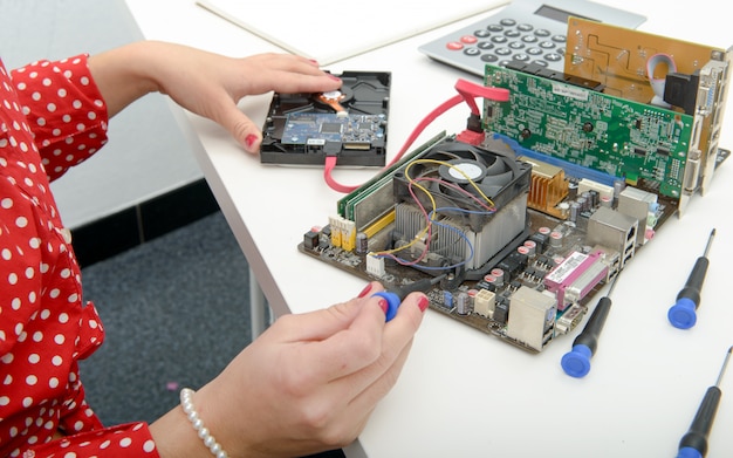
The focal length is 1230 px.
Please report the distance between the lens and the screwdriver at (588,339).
It's roughly 76.9 centimetres from the lens.
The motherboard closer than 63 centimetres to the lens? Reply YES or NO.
NO
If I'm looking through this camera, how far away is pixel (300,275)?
Maybe 83.8 centimetres.
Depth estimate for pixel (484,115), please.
94.8 centimetres, roughly.
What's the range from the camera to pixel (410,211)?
The depth is 83.2 centimetres.
